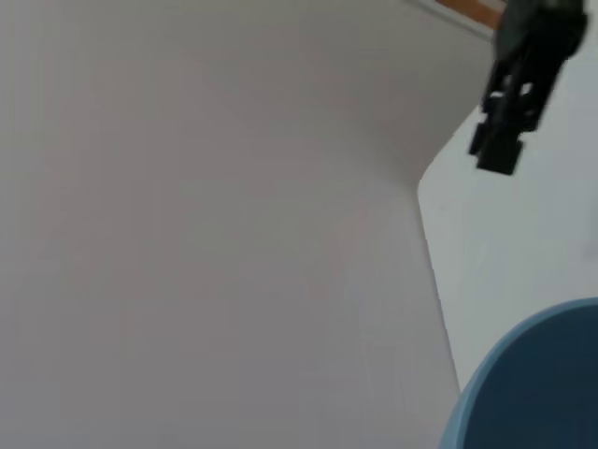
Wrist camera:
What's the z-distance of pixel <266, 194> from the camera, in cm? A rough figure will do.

57

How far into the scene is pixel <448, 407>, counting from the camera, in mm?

495

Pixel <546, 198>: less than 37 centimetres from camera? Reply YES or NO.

NO

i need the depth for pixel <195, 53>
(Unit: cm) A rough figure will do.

66

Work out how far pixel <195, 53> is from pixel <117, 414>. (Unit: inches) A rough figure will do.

17

